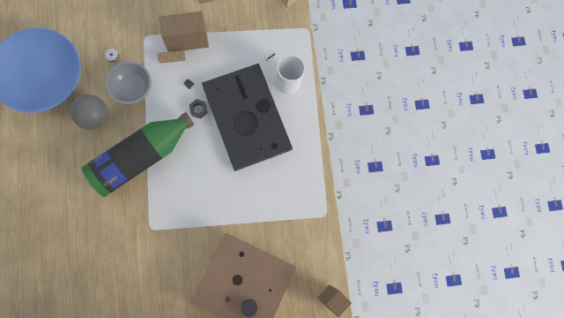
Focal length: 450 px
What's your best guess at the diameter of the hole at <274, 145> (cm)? 1.4
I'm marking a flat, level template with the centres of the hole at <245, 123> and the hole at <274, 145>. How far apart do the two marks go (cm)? 7.3
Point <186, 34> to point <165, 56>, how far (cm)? 7.6
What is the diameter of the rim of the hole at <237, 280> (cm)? 1.9
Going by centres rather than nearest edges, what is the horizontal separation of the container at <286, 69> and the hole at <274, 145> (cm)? 13.9
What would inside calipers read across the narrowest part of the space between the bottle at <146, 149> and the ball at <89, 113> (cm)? 5.2
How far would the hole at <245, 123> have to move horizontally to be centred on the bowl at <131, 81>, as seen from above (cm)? 24.1
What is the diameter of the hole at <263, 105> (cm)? 3.0
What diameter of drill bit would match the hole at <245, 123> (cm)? 5.2
